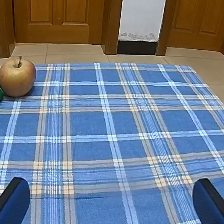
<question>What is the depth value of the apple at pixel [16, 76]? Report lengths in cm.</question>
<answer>36.9 cm</answer>
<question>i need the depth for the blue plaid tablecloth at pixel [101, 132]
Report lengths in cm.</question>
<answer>34.6 cm</answer>
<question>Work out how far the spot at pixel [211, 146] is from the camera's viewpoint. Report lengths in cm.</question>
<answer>34.3 cm</answer>
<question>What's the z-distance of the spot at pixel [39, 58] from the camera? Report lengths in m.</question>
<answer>1.760 m</answer>
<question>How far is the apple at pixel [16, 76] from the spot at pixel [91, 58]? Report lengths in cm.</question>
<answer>151.8 cm</answer>
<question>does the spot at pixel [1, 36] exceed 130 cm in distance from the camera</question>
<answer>yes</answer>
